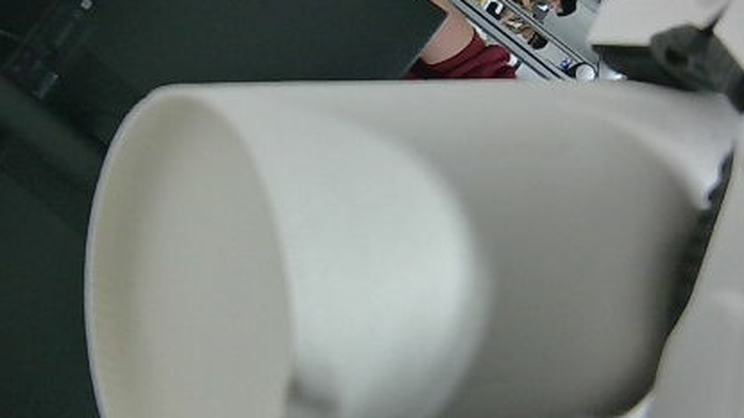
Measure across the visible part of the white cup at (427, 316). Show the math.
Physical size: about 7.8 cm
Edge pixels: (88, 321), (666, 313)
Size in pixels = sqrt((666 - 88)^2 + (321 - 313)^2) = 578 px
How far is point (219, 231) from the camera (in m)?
0.10
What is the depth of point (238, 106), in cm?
9.6
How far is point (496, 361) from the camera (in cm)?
9.6
